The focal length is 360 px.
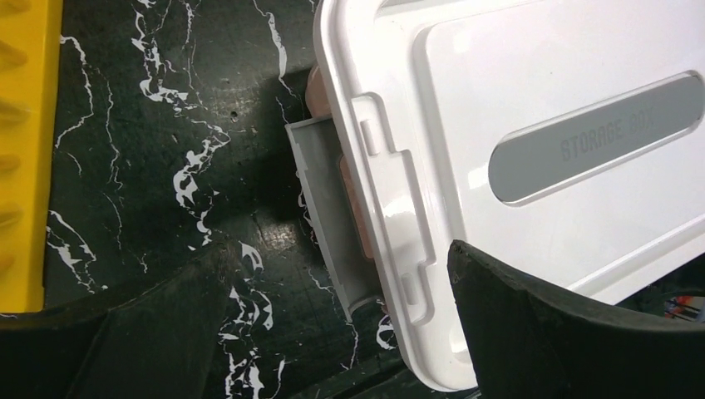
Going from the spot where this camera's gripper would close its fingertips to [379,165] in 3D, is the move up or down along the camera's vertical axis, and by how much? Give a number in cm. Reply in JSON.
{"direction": "up", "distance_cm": 3.3}

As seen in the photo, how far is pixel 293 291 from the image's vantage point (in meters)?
0.309

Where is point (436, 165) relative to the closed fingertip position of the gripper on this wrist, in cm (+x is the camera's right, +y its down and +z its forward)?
(4.2, -3.4, 0.7)

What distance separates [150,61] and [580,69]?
269 millimetres

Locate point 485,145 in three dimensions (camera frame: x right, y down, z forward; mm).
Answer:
(64, -27, 166)

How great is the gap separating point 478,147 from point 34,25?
26.9 cm

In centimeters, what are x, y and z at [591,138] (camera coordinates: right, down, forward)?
(13.1, -3.5, 19.0)

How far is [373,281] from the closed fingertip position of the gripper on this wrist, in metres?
0.038

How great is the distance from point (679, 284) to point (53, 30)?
71.3 centimetres

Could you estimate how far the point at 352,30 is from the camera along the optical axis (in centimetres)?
13.9

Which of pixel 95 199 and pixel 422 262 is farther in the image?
pixel 95 199

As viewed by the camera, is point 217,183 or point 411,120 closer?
point 411,120

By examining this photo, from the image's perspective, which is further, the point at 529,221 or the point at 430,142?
the point at 529,221

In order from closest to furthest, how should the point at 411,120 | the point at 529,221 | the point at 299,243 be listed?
1. the point at 411,120
2. the point at 529,221
3. the point at 299,243

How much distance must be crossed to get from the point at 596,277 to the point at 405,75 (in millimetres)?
159

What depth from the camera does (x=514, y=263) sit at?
0.181m

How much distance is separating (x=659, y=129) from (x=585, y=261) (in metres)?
0.092

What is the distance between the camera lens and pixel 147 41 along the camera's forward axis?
249mm

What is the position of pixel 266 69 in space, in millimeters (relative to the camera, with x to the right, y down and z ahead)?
(-62, -104, 278)

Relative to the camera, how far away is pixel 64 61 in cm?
23.5

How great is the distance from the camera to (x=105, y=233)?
256mm

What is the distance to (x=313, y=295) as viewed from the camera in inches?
12.41

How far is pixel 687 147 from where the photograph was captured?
216 mm

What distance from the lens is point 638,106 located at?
19.9 cm

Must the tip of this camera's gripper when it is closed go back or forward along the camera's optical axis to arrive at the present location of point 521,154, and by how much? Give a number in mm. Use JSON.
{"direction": "forward", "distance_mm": 26}

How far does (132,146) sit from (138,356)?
217 mm

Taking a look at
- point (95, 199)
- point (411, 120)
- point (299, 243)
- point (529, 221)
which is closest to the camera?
point (411, 120)
